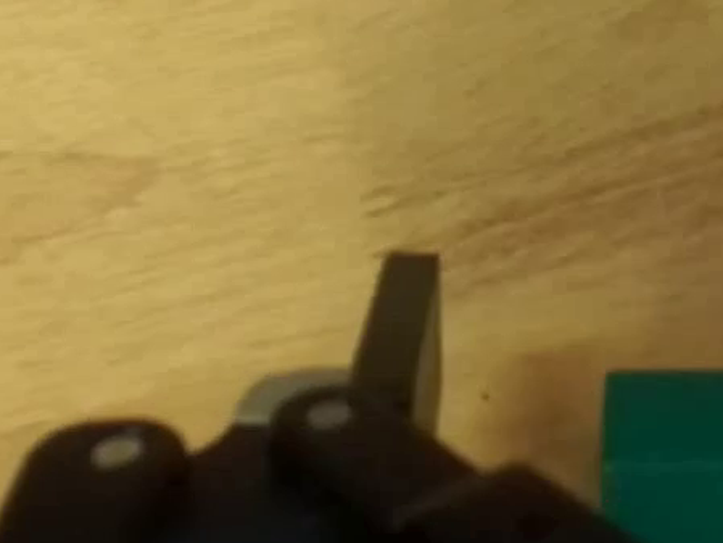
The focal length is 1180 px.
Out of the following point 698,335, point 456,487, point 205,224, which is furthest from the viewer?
point 205,224

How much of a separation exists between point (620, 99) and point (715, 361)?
43mm

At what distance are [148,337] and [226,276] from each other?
1.6cm

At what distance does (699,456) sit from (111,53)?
12.3 cm

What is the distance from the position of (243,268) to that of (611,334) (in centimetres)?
6.0

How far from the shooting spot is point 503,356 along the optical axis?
18.3cm

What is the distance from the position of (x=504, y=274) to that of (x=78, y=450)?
3.43 inches

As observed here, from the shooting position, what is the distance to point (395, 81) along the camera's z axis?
193 millimetres

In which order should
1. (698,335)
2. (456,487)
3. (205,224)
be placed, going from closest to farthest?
(456,487) < (698,335) < (205,224)

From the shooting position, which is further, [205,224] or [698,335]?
[205,224]

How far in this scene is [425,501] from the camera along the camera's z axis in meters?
0.10

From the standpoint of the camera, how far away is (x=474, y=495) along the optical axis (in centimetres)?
9.6

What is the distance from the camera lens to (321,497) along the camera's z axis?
110 millimetres

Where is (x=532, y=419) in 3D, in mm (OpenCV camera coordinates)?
(26, 22, 180)

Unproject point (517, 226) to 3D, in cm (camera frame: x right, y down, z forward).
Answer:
(2.5, -0.7, 18.4)

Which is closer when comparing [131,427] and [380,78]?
[131,427]

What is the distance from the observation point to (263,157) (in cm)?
19.8

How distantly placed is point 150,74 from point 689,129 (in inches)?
3.59

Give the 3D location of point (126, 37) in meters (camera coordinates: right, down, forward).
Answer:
(-0.040, -0.040, 0.207)

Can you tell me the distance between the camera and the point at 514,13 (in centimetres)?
18.9

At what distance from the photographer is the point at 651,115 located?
0.18m

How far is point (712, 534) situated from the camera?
0.442 ft

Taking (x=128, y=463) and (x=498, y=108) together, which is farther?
(x=498, y=108)
